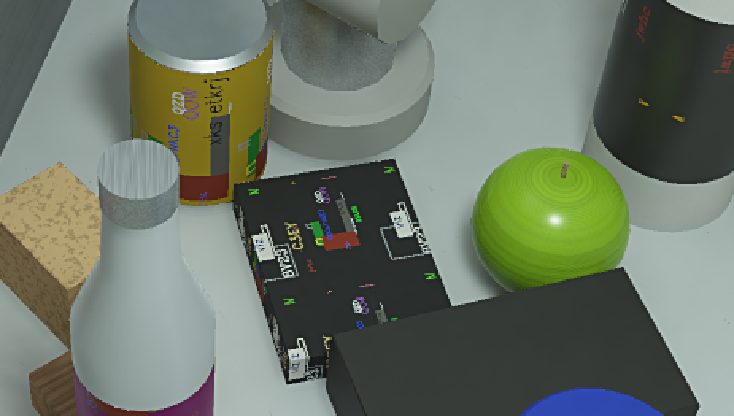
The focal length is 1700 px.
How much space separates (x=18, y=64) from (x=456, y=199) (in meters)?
0.252

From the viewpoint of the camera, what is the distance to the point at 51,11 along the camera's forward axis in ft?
3.209

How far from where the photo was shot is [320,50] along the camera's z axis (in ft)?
3.012

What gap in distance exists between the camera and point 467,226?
928mm

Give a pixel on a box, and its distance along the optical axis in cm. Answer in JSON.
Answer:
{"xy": [479, 378], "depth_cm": 80.5}

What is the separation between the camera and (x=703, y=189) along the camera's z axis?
914 millimetres

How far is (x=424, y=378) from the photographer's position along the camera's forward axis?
802 millimetres

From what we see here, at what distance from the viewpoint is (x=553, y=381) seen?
2.649ft

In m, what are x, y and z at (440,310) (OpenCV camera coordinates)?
(0.036, 0.050, 0.830)

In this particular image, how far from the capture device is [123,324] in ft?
2.188

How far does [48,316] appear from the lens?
85.1 cm

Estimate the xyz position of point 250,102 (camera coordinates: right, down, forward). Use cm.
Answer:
(-6.0, -5.4, 87.1)
